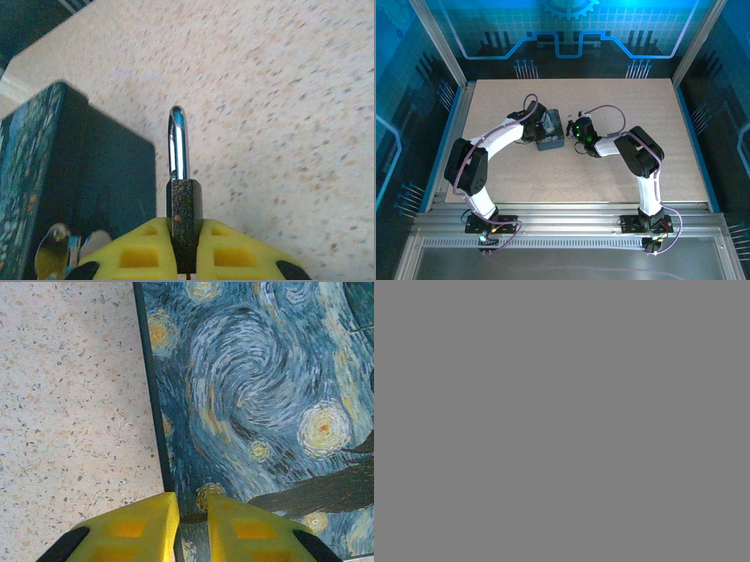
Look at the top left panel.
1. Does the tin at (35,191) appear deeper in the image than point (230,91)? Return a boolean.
False
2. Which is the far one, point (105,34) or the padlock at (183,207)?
Point (105,34)
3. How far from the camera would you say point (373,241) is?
9.3 centimetres
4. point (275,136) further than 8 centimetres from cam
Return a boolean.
True
